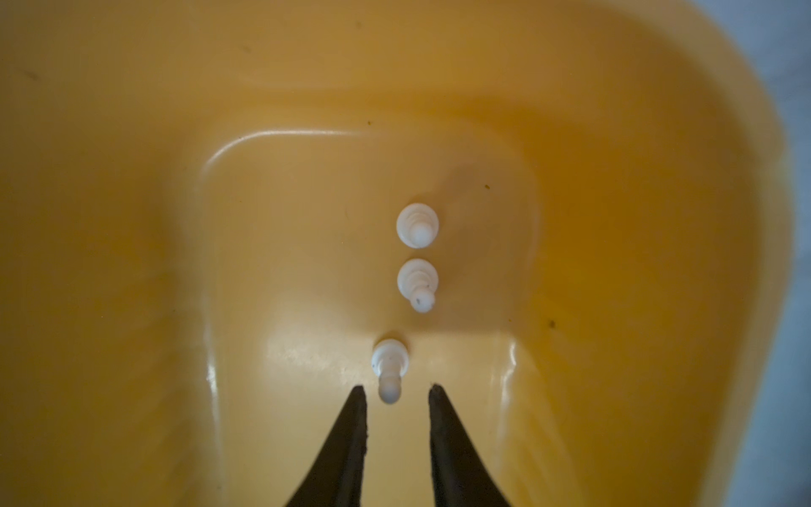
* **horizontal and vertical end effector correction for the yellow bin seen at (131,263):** 8.6 cm to the left and 3.9 cm up
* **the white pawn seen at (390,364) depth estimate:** 11.5 cm
